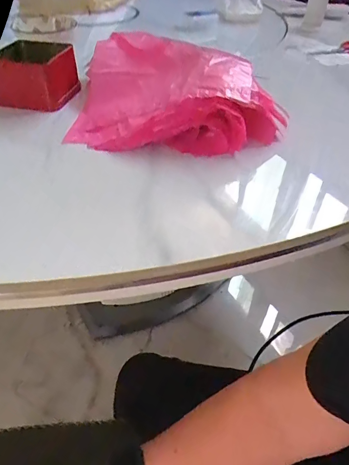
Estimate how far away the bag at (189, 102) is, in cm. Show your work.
Endpoints: (88, 81), (288, 124)
Real size ~ 26.7 cm
Size in the image = sqrt((288 - 88)**2 + (124 - 81)**2) = 205 px
Focal length ~ 360 px
Depth = focal length * real size / size in the image = 360 * 26.7 / 205 = 46.9 cm
